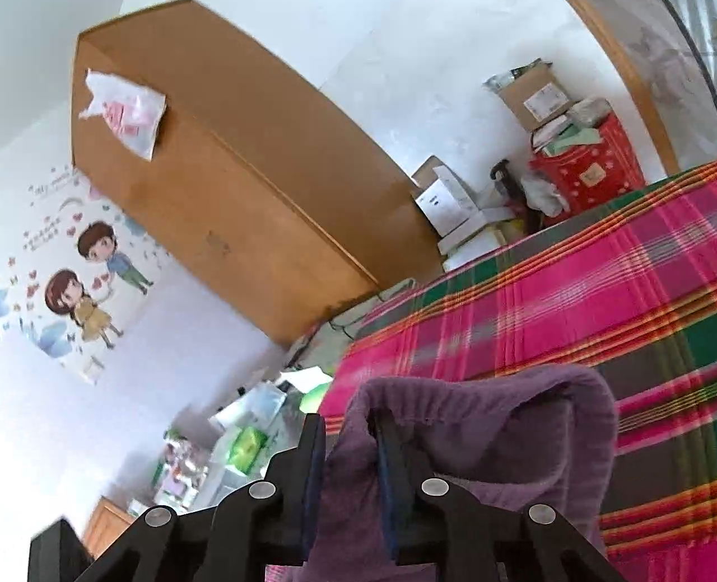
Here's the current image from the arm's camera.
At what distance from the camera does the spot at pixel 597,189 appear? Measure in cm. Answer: 78.5 cm.
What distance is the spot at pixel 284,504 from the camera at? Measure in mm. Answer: 70 mm.
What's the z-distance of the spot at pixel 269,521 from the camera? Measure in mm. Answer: 65 mm.
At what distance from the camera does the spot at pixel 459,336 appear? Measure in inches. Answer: 14.3 in.
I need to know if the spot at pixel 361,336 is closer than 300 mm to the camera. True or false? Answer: False.
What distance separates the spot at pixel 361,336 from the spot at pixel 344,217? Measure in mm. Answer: 611 mm.
